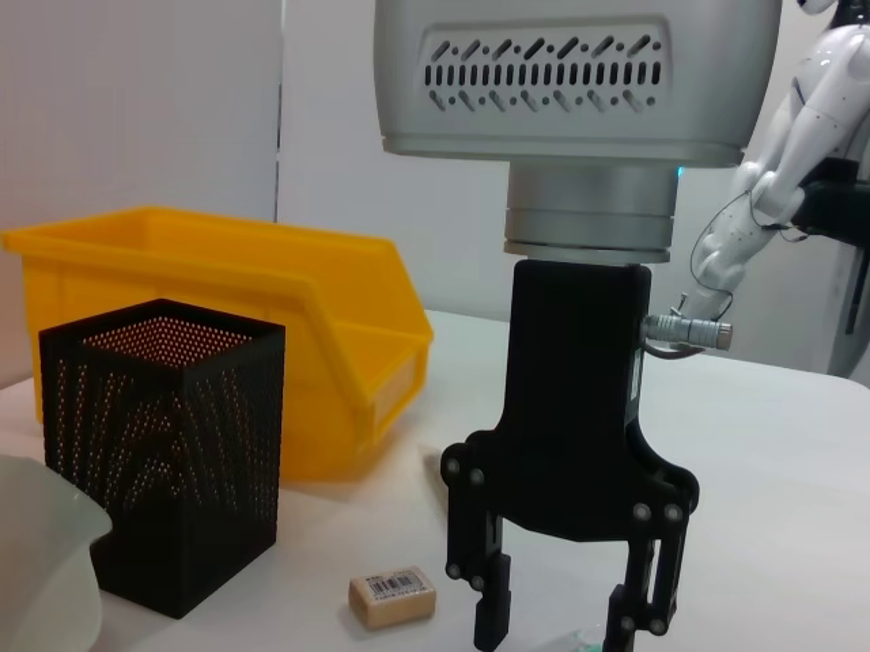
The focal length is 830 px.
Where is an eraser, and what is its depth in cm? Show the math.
Location: (400, 596)
Edge pixels: (349, 606), (433, 590)
Apparent size = √((433 - 349)² + (606 - 590)²) = 86 px
Real size ≈ 3.6 cm
Distance = focal length × real size / apparent size = 830 × 3.6 / 86 = 34.7 cm
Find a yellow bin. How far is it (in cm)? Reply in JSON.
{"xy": [340, 291], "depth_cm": 55.0}
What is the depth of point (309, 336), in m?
0.425
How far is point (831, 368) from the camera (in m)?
1.911
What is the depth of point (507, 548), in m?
0.414
